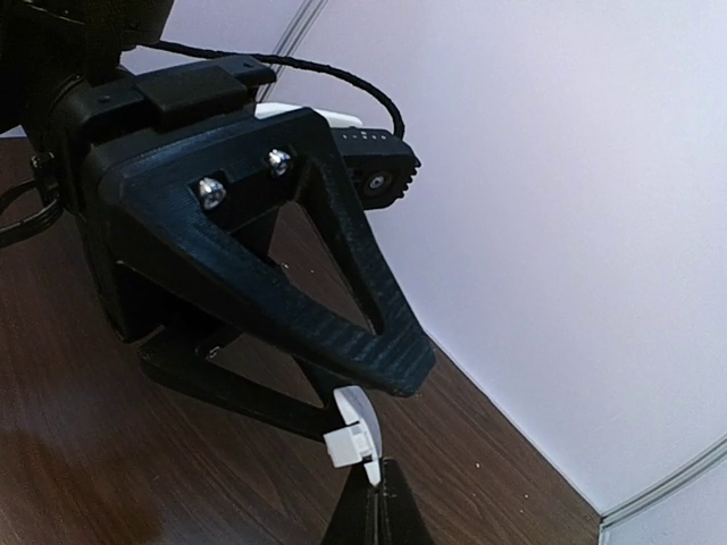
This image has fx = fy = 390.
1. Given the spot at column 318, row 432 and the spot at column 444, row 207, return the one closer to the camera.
Looks like the spot at column 318, row 432.
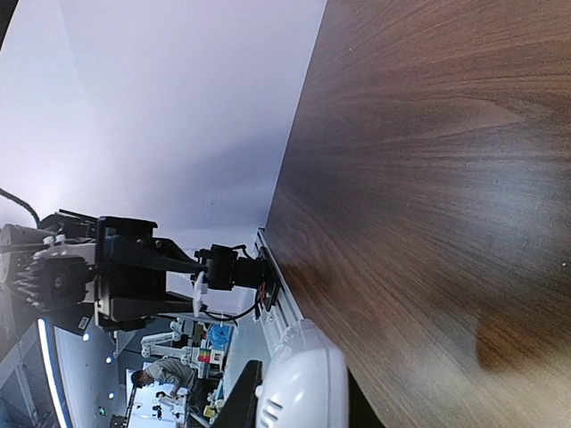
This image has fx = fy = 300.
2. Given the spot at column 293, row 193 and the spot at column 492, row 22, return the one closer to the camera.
Looks like the spot at column 492, row 22.
